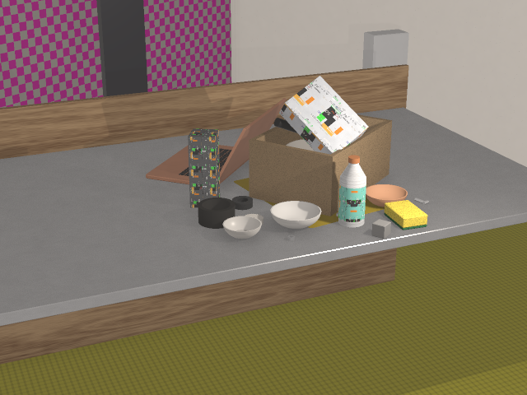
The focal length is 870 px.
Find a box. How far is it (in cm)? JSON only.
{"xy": [203, 164], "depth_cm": 233.1}
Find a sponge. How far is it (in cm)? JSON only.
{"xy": [405, 215], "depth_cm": 225.2}
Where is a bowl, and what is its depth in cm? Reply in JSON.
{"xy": [242, 226], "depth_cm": 224.3}
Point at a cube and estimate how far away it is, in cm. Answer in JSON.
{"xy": [381, 229], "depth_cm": 219.1}
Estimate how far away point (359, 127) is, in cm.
235.9
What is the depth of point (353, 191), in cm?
222.3
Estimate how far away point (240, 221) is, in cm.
224.7
